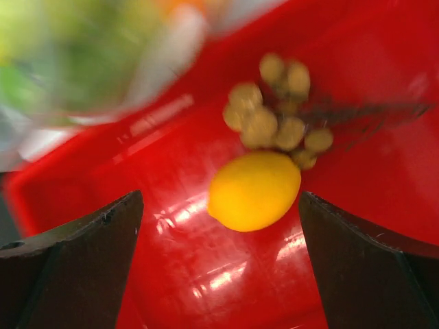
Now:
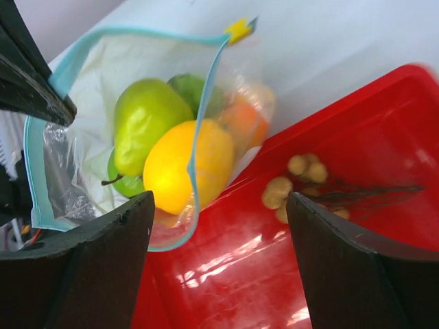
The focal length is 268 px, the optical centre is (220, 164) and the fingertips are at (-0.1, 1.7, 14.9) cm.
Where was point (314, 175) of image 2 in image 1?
[293, 84]
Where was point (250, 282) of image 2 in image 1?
[213, 224]
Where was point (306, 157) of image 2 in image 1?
[282, 59]
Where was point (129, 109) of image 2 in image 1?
out of view
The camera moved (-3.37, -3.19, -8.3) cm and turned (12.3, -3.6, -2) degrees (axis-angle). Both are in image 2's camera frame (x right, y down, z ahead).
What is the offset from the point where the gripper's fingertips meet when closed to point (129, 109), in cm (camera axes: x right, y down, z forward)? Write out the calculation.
Same point in image 1: out of view, so can't triangulate
Depth by eye ≈ 23.3 cm
Right of the camera = (x − centre x) × depth / focal length = (129 − 220) × 23.3 / 268 = -7.9 cm
Down from the camera = (y − centre y) × depth / focal length = (109 − 164) × 23.3 / 268 = -4.8 cm
Offset = (right, down, depth) − fingertips = (-7.9, -4.8, 23.3) − (-0.1, 1.7, 14.9) = (-7.8, -6.5, 8.4) cm
Between the fingers? no
